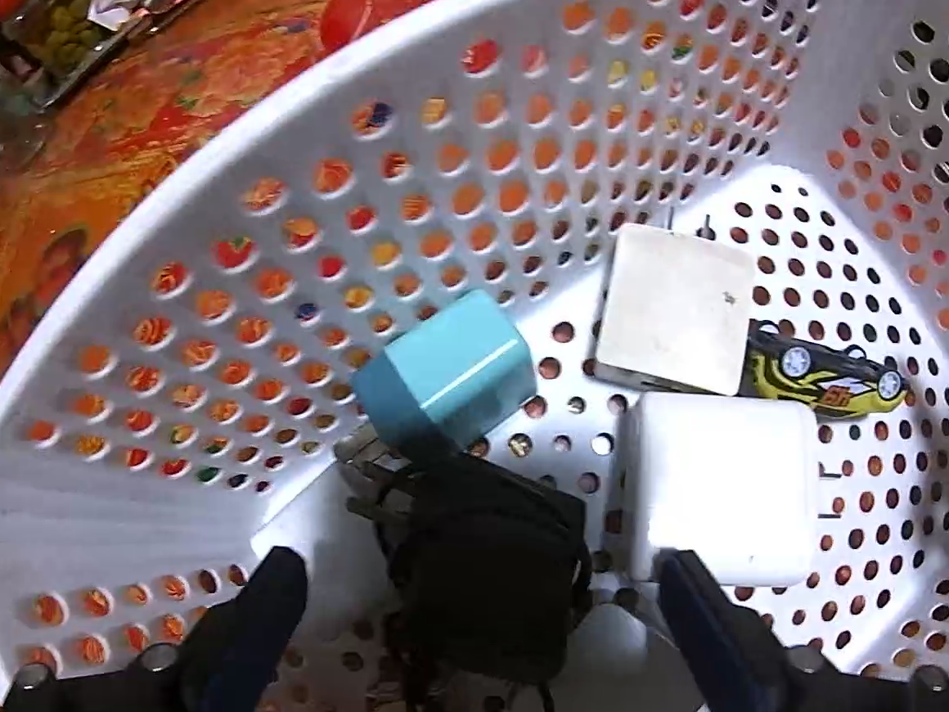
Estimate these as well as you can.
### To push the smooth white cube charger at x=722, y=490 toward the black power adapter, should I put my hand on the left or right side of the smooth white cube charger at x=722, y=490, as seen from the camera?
Right.

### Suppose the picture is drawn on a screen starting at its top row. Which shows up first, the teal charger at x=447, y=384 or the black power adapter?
The teal charger.

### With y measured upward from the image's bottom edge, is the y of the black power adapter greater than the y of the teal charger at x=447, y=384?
No.

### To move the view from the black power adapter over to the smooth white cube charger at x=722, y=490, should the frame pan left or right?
Right.

